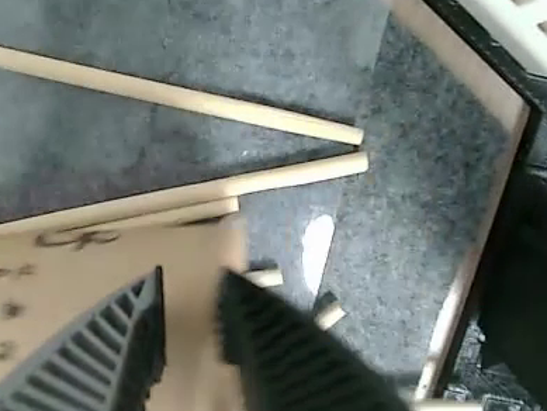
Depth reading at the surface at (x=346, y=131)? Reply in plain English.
Close to 0.168 m.
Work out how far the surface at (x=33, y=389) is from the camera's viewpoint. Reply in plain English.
Around 0.092 m.
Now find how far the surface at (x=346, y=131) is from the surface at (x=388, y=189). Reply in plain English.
Approximately 0.021 m.
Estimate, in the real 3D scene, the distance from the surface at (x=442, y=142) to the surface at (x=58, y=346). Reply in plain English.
It's about 0.114 m.
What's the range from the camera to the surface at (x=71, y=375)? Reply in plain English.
Close to 0.096 m.
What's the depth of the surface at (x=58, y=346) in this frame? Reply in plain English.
That's 0.102 m.
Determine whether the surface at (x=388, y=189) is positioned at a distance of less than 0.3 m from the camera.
yes
